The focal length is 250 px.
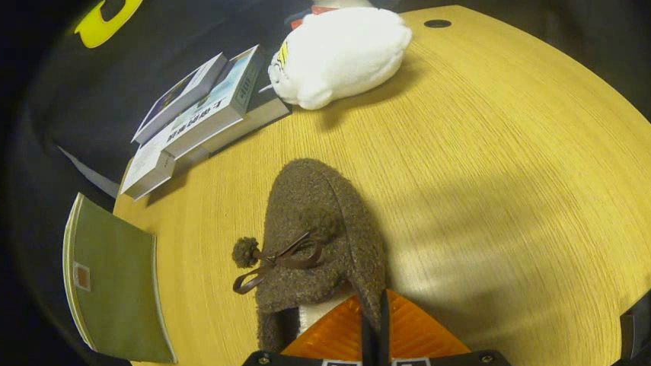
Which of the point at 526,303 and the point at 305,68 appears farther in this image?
the point at 305,68

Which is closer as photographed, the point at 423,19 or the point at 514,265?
the point at 514,265

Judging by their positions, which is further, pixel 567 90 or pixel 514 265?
pixel 567 90

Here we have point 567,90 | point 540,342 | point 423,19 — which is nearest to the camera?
point 540,342

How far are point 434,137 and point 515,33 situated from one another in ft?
1.063

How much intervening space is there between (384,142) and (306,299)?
0.626 ft

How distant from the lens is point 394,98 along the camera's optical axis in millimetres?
278

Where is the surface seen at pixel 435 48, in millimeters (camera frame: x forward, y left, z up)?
(302, -153, 241)

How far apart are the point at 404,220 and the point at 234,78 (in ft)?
1.197

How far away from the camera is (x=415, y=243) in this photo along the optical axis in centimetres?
18.8

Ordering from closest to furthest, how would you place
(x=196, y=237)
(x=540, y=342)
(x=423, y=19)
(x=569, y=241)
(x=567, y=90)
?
(x=540, y=342) < (x=569, y=241) < (x=567, y=90) < (x=196, y=237) < (x=423, y=19)

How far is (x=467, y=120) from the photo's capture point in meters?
0.220

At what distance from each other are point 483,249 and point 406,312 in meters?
0.100

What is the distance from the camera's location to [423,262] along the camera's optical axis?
177 millimetres

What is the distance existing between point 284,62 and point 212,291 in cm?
33.6

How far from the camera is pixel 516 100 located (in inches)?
8.03

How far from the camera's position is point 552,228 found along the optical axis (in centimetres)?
13.7

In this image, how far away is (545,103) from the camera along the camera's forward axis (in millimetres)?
185

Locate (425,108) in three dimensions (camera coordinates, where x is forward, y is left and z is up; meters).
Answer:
(0.251, -0.107, 0.098)

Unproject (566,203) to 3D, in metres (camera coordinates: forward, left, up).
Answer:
(0.139, -0.202, -0.017)

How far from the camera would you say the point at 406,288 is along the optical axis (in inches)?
6.77

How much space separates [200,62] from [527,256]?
0.824 metres

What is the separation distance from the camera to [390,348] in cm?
7.7
